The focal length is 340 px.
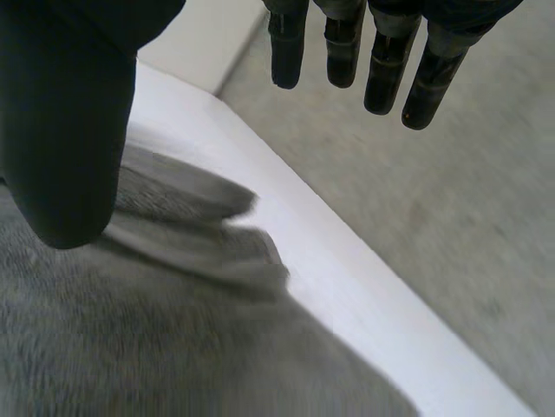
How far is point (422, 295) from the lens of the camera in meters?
0.589

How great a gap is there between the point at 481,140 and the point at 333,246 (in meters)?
0.302

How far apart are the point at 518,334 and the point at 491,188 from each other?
0.736 feet

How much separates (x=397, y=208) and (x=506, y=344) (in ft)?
0.875

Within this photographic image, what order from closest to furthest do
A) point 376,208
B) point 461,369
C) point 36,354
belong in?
point 36,354, point 461,369, point 376,208

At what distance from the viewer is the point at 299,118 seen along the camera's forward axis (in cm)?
76.7

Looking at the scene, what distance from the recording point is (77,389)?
0.161m

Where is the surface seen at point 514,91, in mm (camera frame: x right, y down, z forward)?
(378, -179, 532)

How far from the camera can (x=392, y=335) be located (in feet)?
1.329

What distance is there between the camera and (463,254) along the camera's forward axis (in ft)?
1.833

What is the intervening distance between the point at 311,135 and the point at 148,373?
627 mm

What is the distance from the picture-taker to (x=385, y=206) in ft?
2.101

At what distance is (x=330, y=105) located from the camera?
2.370 feet

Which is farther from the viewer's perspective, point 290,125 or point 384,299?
point 290,125

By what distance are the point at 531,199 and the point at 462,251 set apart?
0.125 metres

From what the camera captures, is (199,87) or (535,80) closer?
(535,80)

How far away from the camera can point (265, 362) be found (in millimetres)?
249

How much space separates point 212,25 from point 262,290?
69.0 cm

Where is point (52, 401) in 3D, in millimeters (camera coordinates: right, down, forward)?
(-100, 88, 152)

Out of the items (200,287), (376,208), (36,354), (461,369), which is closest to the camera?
(36,354)

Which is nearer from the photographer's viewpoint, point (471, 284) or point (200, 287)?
point (200, 287)

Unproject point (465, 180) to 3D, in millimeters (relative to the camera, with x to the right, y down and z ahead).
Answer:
(318, -42, 565)

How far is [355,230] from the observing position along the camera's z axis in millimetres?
670
